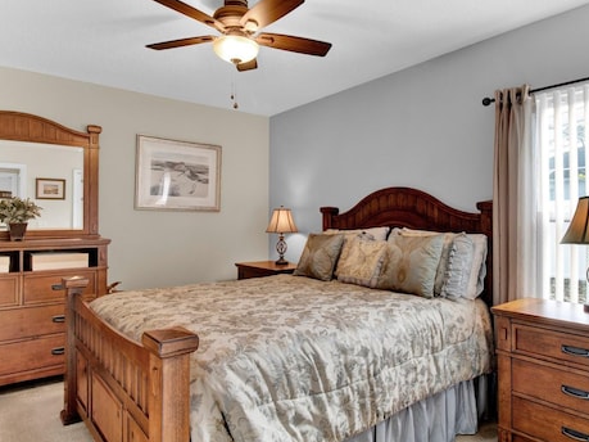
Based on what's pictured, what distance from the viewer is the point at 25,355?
10.7 ft

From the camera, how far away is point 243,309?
225 centimetres

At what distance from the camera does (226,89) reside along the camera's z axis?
4131 mm

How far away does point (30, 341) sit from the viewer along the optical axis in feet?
10.7

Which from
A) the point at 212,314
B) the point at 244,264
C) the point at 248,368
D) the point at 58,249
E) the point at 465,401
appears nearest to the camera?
the point at 248,368

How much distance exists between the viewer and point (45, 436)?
2.57m

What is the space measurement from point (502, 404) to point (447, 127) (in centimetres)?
198

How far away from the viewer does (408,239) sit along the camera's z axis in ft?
9.37

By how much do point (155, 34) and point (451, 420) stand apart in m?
3.09

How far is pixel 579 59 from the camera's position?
2539mm

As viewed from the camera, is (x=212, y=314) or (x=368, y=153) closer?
(x=212, y=314)

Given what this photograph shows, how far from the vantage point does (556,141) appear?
2591 millimetres

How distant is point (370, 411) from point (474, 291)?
123cm

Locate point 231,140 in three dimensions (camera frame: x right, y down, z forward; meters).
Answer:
(-0.71, -0.91, 4.87)

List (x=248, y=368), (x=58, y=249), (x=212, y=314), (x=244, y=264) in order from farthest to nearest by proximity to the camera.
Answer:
(x=244, y=264) > (x=58, y=249) > (x=212, y=314) > (x=248, y=368)

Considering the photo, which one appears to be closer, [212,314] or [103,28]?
[212,314]

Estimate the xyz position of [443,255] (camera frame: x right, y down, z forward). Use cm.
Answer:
(96, 22, 270)

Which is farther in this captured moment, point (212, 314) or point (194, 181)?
point (194, 181)

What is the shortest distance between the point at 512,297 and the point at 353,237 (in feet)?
3.95

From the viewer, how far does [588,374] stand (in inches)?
77.9

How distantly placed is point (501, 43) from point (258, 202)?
304cm

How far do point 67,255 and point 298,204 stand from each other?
7.57 feet

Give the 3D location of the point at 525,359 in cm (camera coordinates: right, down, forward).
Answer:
(122, 73, 221)
